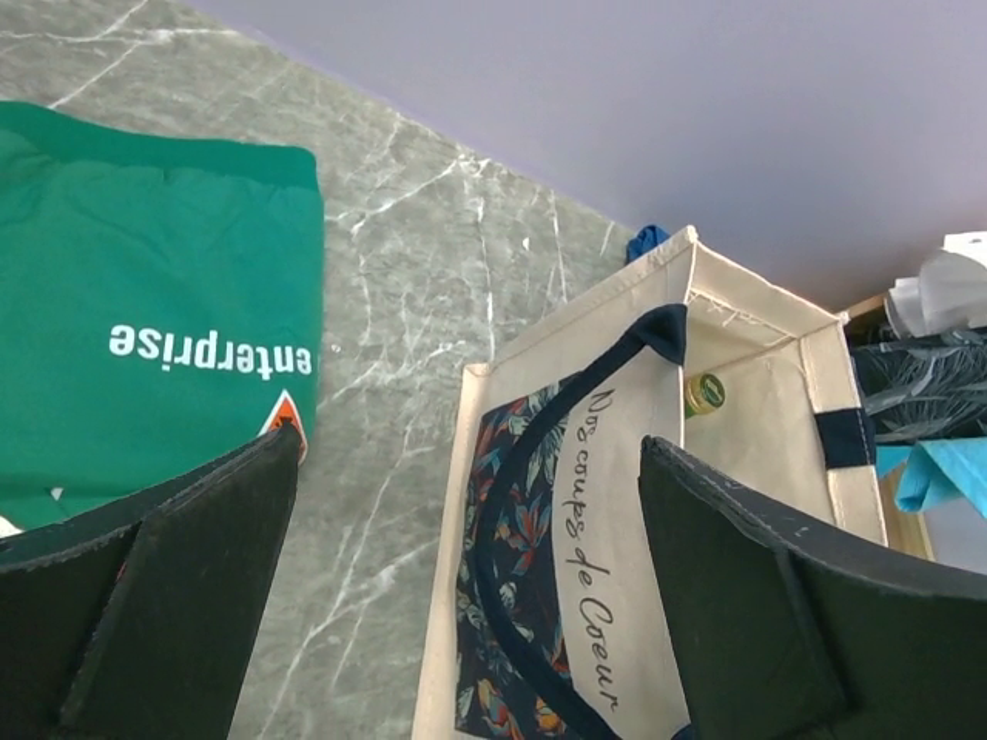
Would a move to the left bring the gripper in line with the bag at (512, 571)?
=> Nope.
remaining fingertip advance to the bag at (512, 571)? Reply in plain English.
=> 2.6 in in the pointing direction.
